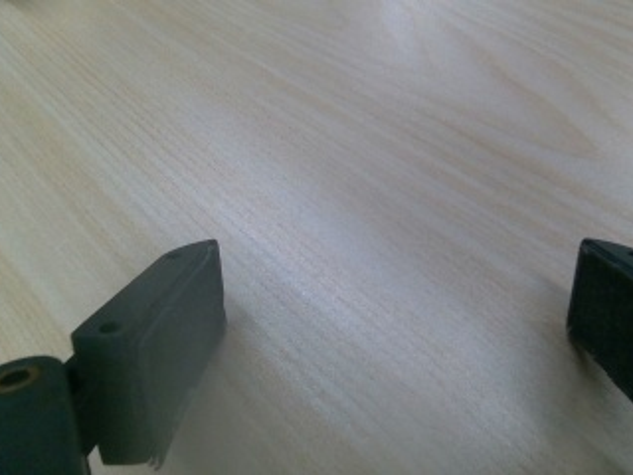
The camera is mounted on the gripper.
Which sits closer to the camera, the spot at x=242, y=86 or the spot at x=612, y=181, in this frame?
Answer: The spot at x=612, y=181
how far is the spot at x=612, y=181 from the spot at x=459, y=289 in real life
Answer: Approx. 5.8 centimetres
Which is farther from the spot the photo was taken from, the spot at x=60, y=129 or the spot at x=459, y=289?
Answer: The spot at x=60, y=129
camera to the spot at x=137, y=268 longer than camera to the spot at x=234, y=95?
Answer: No
